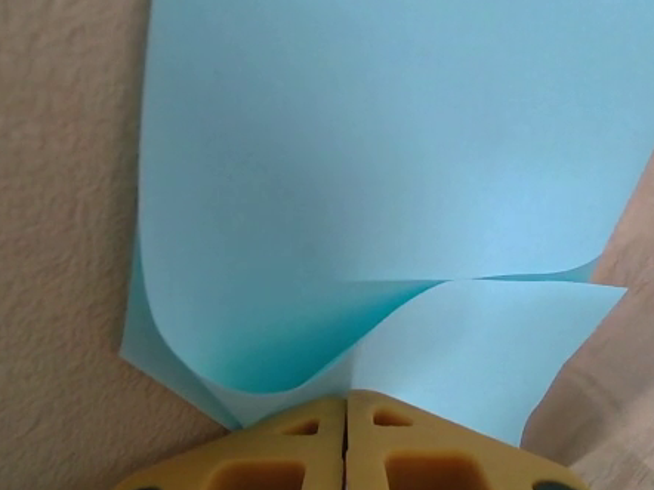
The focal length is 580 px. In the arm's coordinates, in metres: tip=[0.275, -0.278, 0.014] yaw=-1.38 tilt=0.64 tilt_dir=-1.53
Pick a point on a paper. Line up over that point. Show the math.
Paper: pixel (444, 79)
Spot straight below the gripper: (338, 414)
Offset right in the picture ≈ 0.015 m
Offset up in the picture ≈ 0.054 m
Picture right, in the arm's axes = (cos(yaw), sin(yaw)) = (cos(-1.38), sin(-1.38)) = (0.190, -0.982)
Picture up, in the arm's axes = (-sin(yaw), cos(yaw)) = (0.982, 0.190)
Move = offset right × picture right + offset up × picture up = 0.015 × (0.190, -0.982) + 0.054 × (0.982, 0.190) = (0.056, -0.004) m
Target = tip + move = (0.275, -0.278) + (0.056, -0.004) = (0.331, -0.282) m
Length of the move = √(0.056² + (-0.004)²) = 0.056 m
Lined up before moving (within 0.02 m)? 0.056 ≥ 0.02, so no
